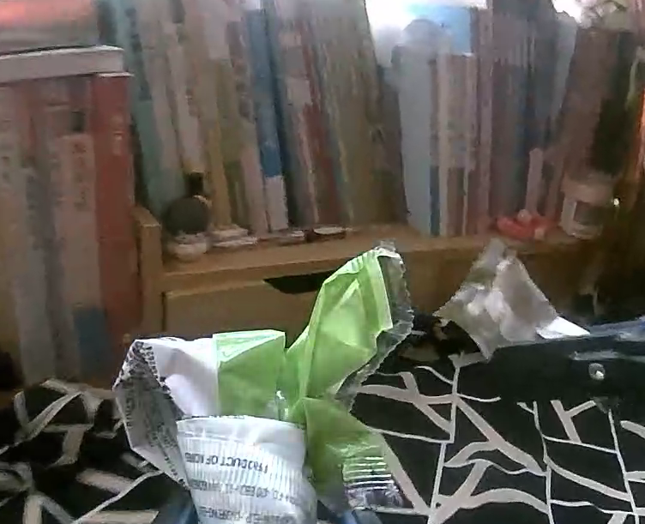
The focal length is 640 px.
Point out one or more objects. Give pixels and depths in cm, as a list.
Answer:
- crumpled green-and-white wrapper (254, 430): 13.4 cm
- black-and-white patterned cloth (575, 464): 42.7 cm

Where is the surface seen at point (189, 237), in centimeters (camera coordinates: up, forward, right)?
(1.9, 46.5, -9.7)

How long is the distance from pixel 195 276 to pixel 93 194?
0.096 m

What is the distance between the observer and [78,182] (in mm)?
424

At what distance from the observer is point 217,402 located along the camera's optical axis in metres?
0.142

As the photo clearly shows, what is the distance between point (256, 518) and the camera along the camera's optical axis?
12.1 centimetres

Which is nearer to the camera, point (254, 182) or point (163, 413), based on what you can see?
point (163, 413)

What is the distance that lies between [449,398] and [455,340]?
6.9 cm

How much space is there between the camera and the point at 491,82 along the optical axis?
57.0 centimetres

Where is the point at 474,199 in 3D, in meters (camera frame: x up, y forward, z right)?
(0.062, 0.602, 0.145)

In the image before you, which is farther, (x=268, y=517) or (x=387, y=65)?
(x=387, y=65)

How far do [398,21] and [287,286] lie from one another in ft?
0.836

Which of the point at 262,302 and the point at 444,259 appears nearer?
the point at 262,302

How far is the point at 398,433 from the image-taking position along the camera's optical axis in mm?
445

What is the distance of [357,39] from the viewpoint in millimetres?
535

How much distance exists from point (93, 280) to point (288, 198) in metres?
0.185

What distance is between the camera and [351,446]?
148 mm

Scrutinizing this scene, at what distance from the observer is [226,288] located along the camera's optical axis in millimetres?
476
